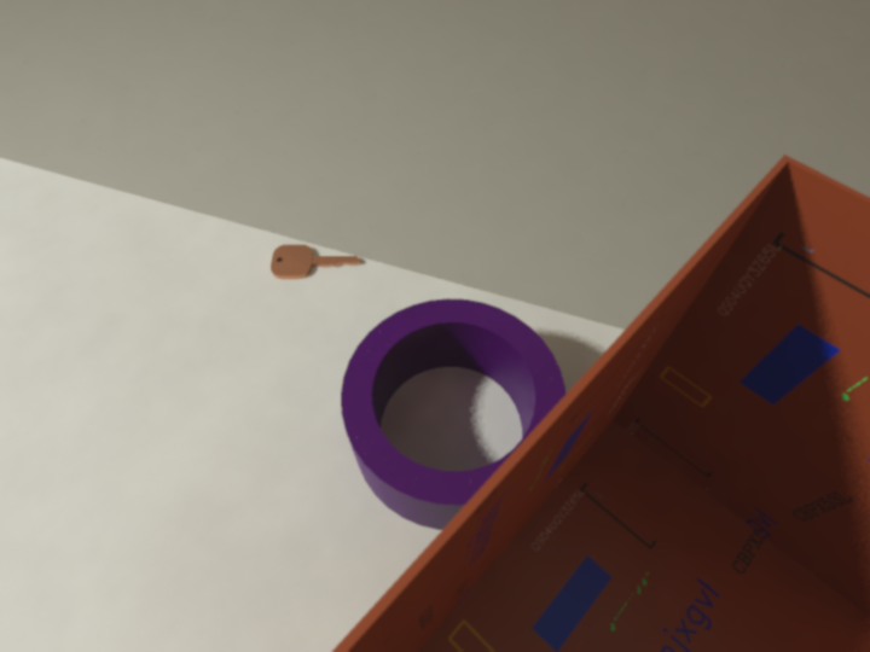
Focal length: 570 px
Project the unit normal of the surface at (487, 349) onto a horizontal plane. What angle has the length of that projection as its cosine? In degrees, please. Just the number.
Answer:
0
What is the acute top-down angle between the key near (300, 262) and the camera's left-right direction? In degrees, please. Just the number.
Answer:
0
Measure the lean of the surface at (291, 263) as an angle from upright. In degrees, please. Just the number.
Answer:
90
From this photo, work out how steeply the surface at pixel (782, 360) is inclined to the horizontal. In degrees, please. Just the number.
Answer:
90
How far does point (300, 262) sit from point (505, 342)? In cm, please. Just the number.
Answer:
15.3
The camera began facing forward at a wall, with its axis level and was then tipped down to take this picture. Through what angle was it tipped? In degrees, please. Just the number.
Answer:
58
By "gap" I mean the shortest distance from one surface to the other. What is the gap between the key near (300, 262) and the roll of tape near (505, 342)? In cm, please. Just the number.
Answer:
7.3
